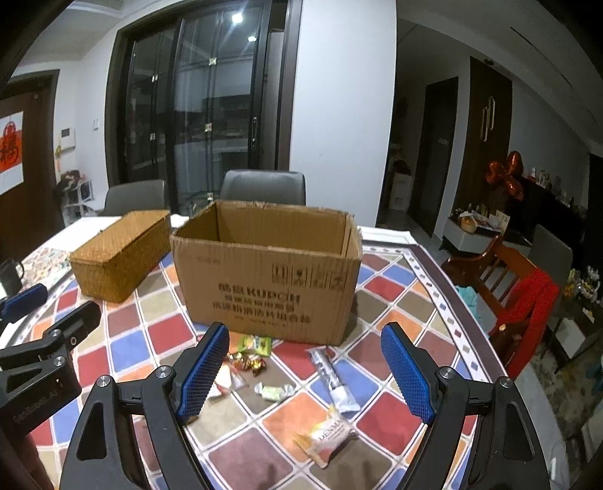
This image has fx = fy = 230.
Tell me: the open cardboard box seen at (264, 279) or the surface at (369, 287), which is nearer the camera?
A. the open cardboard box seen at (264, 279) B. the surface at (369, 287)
A.
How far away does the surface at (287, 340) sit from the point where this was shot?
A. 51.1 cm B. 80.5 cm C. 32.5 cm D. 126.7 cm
C.
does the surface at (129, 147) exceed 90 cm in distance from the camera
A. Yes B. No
A.
